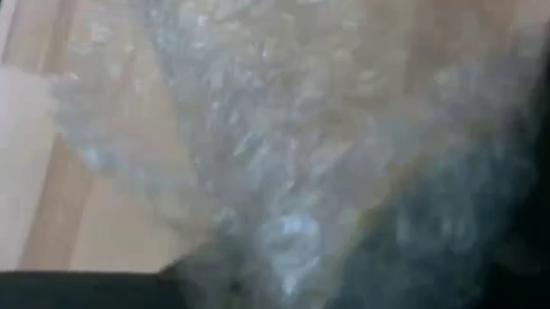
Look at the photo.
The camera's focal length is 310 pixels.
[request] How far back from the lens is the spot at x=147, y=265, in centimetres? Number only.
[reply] 13.5
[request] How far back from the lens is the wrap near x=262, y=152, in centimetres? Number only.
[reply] 14.3
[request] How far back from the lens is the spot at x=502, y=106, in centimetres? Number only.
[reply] 14.7
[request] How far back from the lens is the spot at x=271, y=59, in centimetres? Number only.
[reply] 14.1
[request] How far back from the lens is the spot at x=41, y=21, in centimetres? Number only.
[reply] 12.5
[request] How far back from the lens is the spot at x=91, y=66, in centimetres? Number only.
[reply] 13.1
